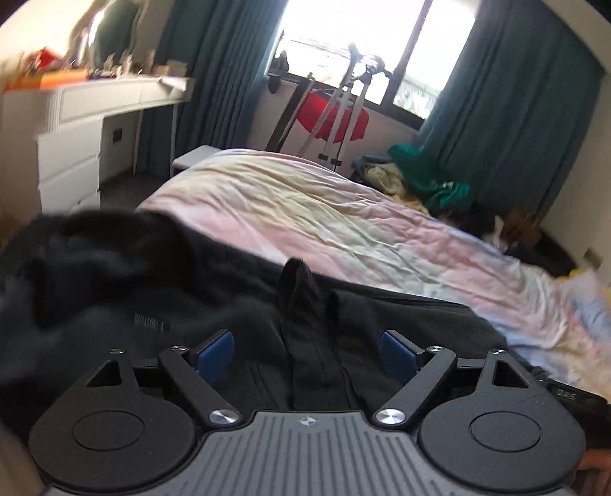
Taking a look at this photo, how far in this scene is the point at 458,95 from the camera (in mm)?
1429

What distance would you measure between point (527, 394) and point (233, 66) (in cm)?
203.8

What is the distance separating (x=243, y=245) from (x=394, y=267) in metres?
0.280

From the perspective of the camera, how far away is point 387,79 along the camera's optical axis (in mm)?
1635

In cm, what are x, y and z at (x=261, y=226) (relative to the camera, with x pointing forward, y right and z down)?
(44.9, -8.0, -6.6)

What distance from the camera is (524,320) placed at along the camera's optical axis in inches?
22.60

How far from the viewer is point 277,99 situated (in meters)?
1.655

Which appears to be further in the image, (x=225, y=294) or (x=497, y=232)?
(x=497, y=232)

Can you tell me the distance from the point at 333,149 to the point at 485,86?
115.6 cm

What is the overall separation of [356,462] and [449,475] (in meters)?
0.020

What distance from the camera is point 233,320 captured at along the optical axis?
0.249 m

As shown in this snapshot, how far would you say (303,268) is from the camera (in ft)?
1.052

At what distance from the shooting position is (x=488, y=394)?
0.063 metres

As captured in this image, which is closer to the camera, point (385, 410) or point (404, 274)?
point (385, 410)

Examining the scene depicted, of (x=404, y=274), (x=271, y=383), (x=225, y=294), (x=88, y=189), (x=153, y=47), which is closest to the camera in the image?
(x=271, y=383)

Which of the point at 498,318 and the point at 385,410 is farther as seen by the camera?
the point at 498,318

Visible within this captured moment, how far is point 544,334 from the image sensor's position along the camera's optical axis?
1.826 ft

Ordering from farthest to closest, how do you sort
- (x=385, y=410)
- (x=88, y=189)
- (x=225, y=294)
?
(x=88, y=189) > (x=225, y=294) > (x=385, y=410)

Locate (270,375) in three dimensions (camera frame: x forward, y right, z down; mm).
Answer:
(221, -33, 88)

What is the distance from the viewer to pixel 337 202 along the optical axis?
0.631 metres

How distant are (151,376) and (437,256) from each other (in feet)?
2.170

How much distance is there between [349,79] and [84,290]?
1386mm

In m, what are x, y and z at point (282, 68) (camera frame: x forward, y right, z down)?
(1.601, -0.200, -1.358)
